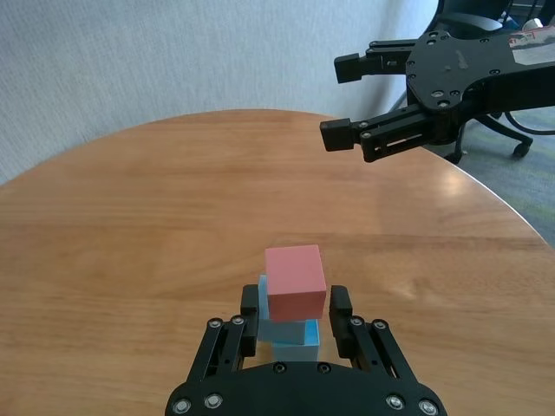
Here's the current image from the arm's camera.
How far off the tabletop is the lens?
Roughly 239 millimeters.
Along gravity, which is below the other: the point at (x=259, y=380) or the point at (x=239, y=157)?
The point at (x=239, y=157).
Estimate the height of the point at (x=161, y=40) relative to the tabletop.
Roughly 72 millimeters.
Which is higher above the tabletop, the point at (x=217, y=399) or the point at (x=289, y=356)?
The point at (x=217, y=399).
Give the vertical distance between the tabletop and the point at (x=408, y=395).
Roughly 133 millimeters.
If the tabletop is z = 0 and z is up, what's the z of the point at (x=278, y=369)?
Roughly 127 millimeters.
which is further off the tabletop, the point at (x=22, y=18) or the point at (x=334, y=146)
The point at (x=22, y=18).
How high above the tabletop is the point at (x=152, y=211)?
Roughly 0 millimeters.
